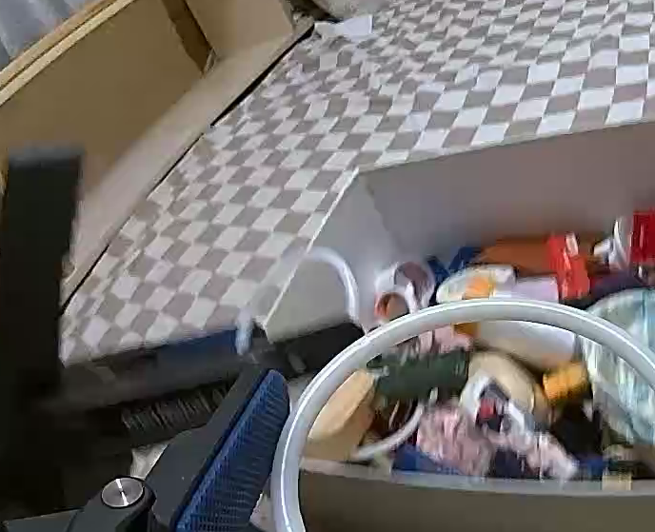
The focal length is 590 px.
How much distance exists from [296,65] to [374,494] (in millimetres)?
904

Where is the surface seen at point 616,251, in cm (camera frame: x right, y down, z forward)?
(19.8, -0.8, 37.1)

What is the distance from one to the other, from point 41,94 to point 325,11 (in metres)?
0.60

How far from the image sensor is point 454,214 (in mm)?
464

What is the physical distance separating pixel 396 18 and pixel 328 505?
924 millimetres

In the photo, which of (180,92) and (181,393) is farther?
(180,92)

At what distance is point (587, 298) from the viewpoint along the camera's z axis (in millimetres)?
352

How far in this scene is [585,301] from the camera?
351 mm

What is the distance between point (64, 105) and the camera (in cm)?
101.6

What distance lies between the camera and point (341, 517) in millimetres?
326

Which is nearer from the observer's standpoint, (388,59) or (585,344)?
(585,344)

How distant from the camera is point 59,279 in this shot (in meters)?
0.18

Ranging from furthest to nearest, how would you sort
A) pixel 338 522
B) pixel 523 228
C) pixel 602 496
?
pixel 523 228 → pixel 338 522 → pixel 602 496

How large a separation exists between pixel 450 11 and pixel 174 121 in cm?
56.0

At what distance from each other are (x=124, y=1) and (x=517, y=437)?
861mm

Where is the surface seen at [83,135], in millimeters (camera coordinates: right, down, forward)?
(-484, -233, 1050)

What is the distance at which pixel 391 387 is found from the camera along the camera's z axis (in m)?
0.37

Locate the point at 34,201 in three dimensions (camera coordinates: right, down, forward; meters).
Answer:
(-0.096, -0.018, 0.173)

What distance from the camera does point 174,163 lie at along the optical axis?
936mm

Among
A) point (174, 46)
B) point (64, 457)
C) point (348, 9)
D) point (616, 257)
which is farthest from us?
point (174, 46)

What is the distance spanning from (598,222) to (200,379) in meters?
0.34

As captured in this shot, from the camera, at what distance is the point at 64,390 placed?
0.556ft

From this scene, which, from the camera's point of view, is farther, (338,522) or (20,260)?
(338,522)
